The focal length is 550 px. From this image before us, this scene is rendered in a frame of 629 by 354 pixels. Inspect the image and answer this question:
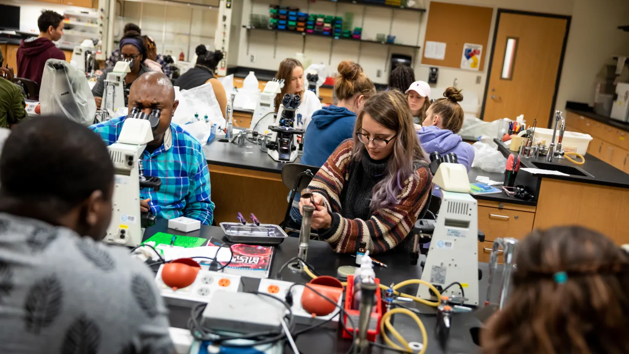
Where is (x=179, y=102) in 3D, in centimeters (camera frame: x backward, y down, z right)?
(-371, -50, -91)

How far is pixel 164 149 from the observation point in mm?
2287

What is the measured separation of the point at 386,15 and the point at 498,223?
16.1ft

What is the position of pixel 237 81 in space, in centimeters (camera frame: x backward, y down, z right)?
(-736, -127, -103)

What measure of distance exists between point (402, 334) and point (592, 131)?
6.58m

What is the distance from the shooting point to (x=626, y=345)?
783 millimetres

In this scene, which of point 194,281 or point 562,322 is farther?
point 194,281

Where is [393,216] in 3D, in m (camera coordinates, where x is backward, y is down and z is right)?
(-2.01, 0.14, 0.29)

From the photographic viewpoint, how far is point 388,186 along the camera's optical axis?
6.72 ft

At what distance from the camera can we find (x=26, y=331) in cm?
84

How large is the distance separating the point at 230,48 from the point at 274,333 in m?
6.63

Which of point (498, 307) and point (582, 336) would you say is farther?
point (498, 307)

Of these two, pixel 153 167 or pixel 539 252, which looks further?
pixel 153 167

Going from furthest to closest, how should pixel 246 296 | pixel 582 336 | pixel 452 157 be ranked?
pixel 452 157, pixel 246 296, pixel 582 336

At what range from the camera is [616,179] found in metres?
3.61

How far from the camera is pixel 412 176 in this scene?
6.73ft

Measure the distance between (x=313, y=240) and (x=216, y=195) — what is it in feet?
5.73

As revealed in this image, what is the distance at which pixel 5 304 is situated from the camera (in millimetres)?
843

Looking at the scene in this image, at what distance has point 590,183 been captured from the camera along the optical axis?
11.6ft

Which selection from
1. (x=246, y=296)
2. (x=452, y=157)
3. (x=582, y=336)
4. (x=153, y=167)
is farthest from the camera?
(x=153, y=167)

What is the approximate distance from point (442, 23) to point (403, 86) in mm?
3308

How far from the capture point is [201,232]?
79.1 inches

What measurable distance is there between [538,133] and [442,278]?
2.99 m
